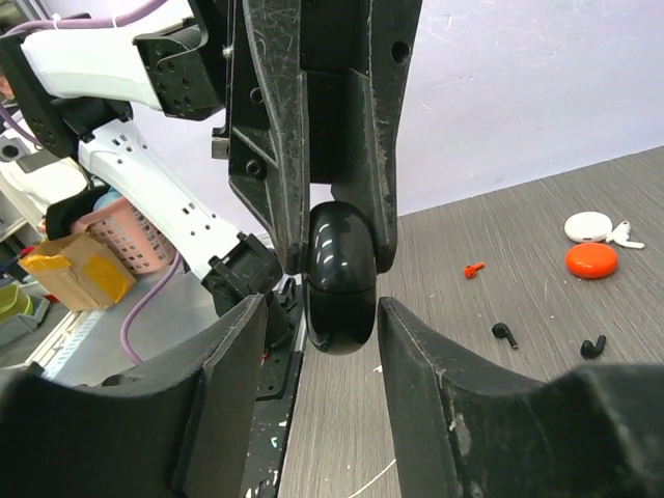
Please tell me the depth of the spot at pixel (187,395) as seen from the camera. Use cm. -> Depth: 6.8 cm.
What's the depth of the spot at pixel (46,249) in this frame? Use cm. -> About 78.3 cm.
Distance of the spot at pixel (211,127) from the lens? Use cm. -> Approximately 71.0 cm.
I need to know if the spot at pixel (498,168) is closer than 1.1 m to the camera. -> Yep
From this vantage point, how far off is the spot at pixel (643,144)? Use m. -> I'd estimate 0.646 m.
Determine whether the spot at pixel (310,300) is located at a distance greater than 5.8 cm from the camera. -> Yep
